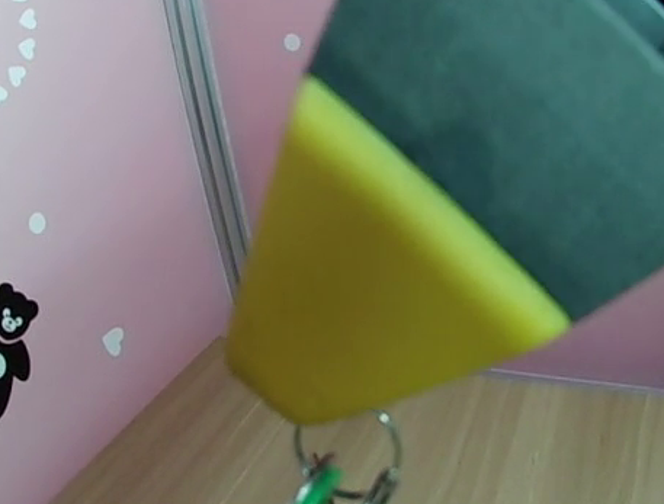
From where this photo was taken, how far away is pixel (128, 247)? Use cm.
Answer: 74.0
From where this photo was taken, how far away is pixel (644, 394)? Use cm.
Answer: 61.7
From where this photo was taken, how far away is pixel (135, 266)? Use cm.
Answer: 75.5
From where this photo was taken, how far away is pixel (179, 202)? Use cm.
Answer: 82.3
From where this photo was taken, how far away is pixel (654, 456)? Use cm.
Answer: 53.0
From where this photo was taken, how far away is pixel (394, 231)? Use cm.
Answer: 5.7
